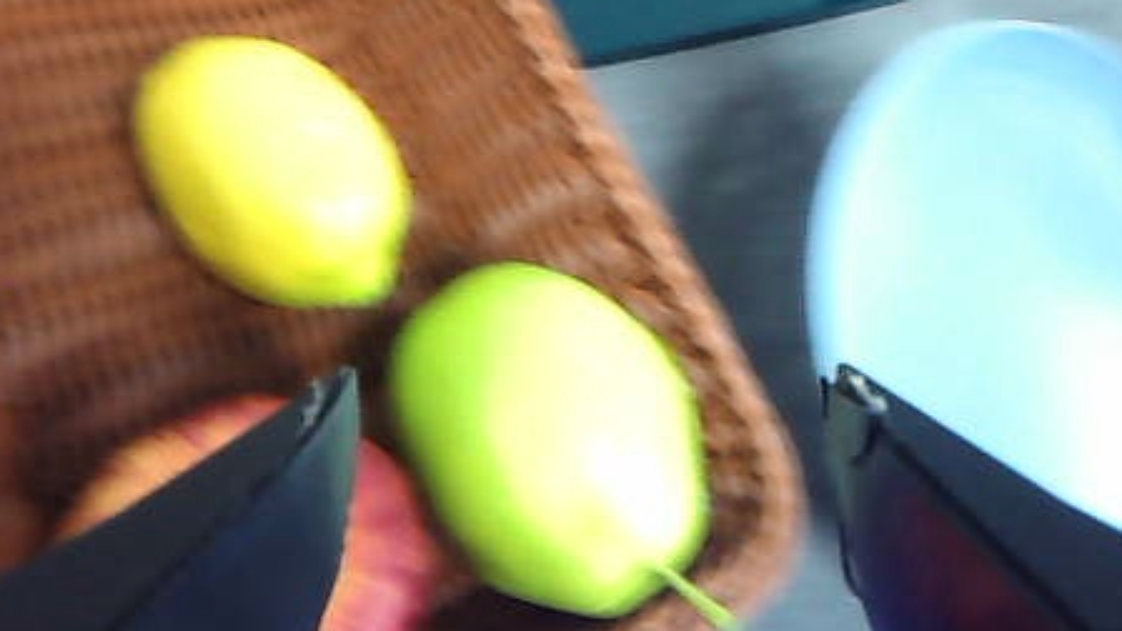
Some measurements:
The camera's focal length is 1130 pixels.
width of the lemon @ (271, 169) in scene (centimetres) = 5.8
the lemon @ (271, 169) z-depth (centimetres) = 27.7
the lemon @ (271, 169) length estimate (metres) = 0.083
